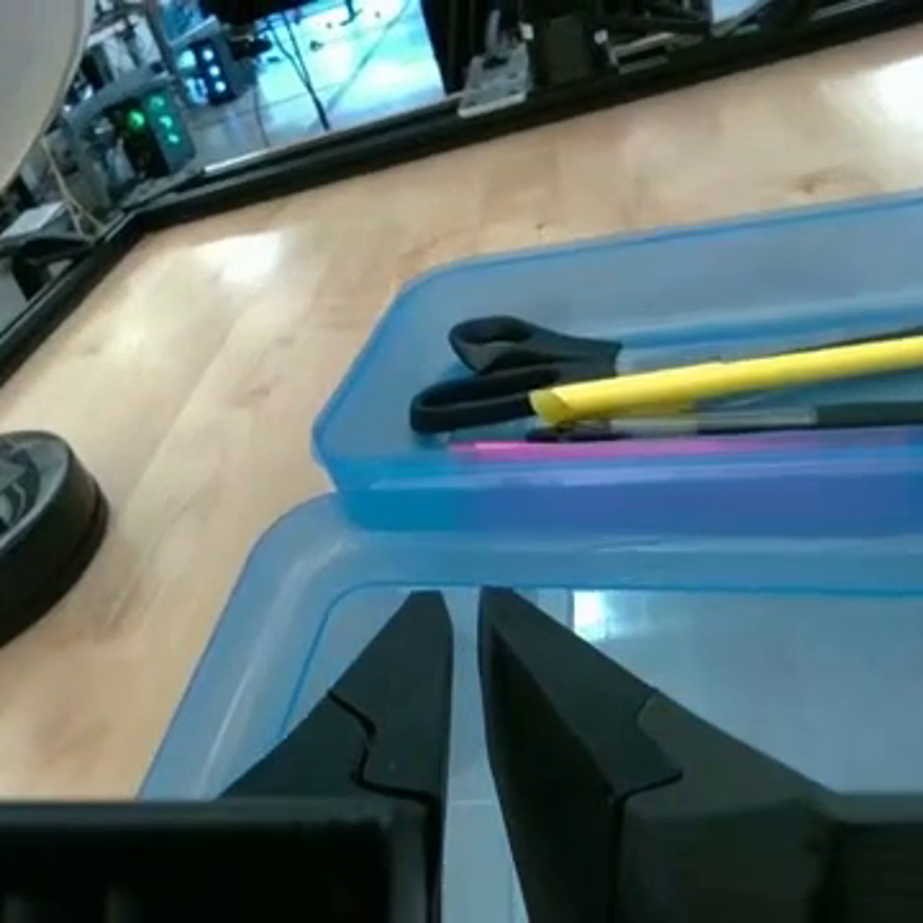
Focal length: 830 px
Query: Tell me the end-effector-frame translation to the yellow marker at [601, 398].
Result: right: 69 millimetres, down: 20 millimetres, forward: 189 millimetres
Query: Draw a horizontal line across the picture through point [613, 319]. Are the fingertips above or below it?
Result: below
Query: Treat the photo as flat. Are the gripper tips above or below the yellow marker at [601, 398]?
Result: below
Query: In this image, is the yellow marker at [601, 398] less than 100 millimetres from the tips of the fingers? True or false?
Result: false
